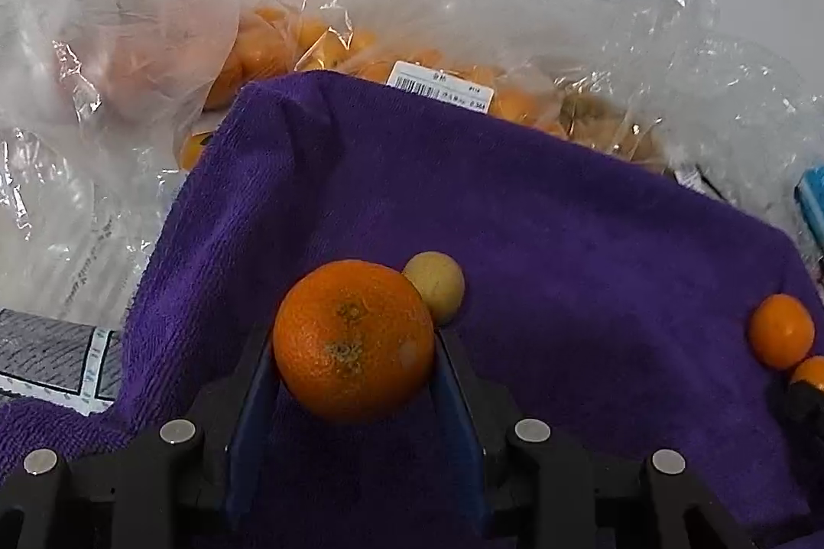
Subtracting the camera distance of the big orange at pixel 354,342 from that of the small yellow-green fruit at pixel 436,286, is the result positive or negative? positive
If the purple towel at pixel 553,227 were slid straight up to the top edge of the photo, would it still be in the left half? no
